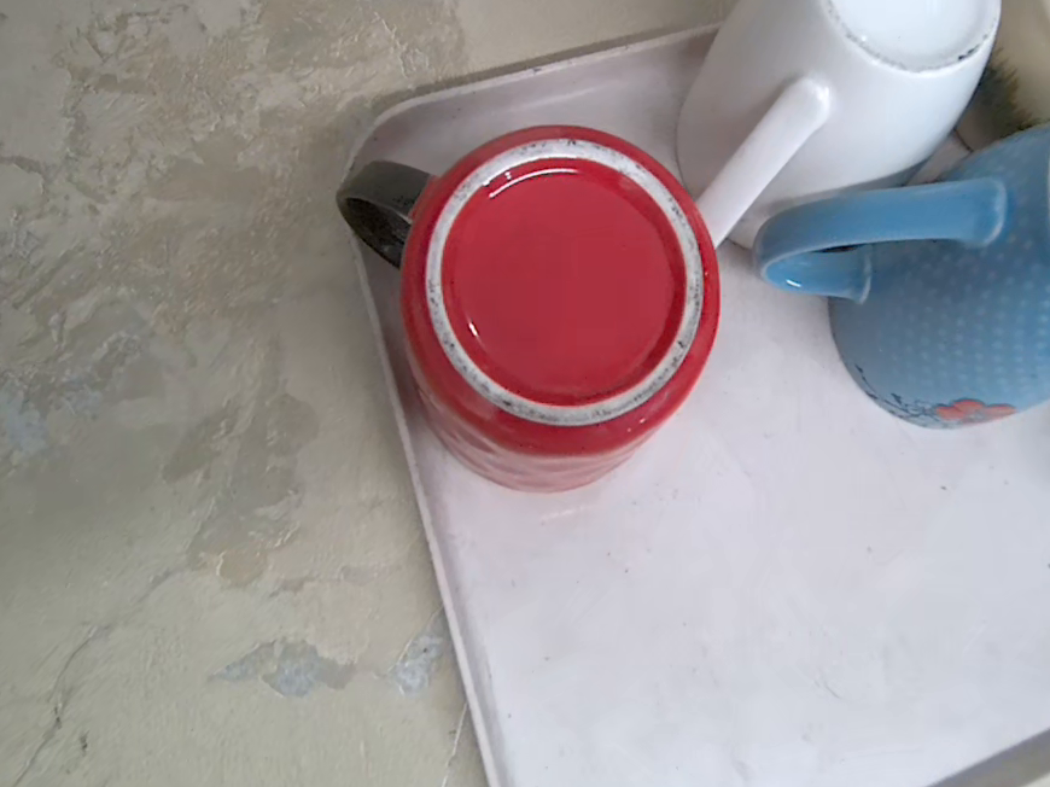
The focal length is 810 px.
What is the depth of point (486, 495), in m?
0.264
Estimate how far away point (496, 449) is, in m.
0.201
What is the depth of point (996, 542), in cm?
28.3
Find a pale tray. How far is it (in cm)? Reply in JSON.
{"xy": [751, 687], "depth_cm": 26.4}
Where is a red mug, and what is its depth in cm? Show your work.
Pixel: (560, 305)
Edges: (485, 145), (631, 455)
Span in the image = sqrt((631 - 485)^2 + (455 - 145)^2) = 343 px
True span ≈ 7.8 cm
Distance from the camera = focal length * true span / span in the image = 810 * 7.8 / 343 = 18.4 cm
